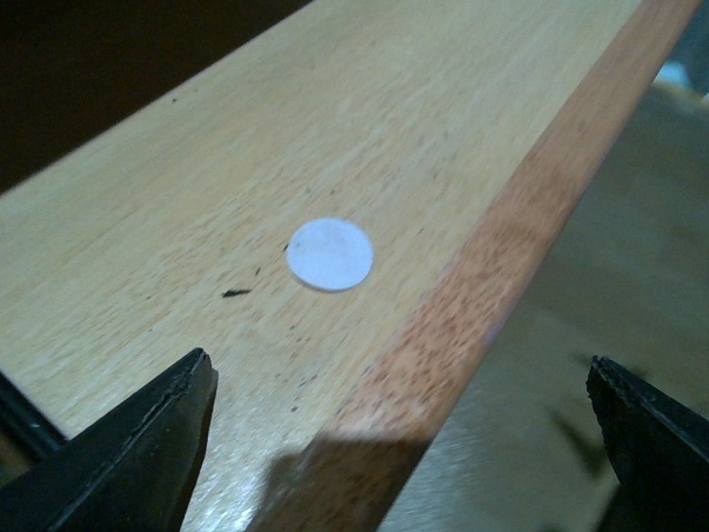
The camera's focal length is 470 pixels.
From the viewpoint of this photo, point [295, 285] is 0.127m away.
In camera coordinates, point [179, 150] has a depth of 0.151m.
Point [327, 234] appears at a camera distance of 0.137m.
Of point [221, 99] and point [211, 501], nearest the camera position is point [211, 501].
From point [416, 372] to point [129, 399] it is 0.064m.
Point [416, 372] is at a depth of 0.115m.
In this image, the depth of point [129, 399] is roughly 0.080m.
